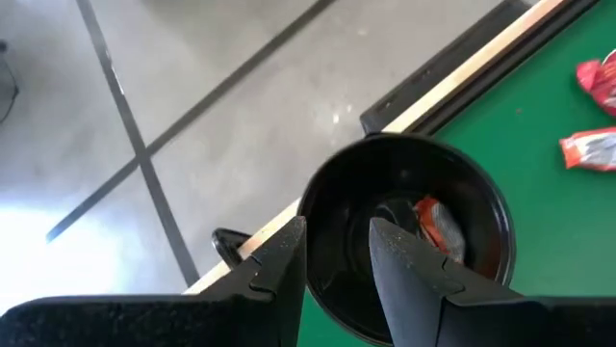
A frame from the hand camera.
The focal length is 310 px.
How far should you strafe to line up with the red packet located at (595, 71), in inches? right: 10.1
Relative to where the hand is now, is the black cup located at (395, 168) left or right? right
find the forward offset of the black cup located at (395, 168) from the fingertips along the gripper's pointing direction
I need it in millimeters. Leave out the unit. 170
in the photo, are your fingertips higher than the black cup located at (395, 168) no
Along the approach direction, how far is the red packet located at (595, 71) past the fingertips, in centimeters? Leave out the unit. 21.2
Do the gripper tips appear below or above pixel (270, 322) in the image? above
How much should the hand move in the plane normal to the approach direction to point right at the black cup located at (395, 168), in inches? right: 2.6, down: 1.3
